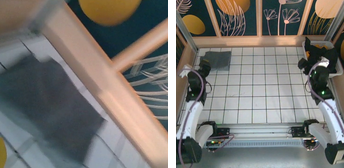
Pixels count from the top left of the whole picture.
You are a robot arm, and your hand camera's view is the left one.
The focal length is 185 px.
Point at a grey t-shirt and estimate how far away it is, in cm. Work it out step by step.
Position in the image: (44, 102)
Endpoints: (9, 67), (89, 149)
Apparent span = sqrt((89 - 9)^2 + (149 - 67)^2) = 115 px
Actual span: about 24.6 cm
Depth = focal length * actual span / apparent span = 185 * 24.6 / 115 = 39.6 cm
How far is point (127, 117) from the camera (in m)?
0.587
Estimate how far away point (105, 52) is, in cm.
54.0
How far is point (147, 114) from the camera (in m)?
0.562
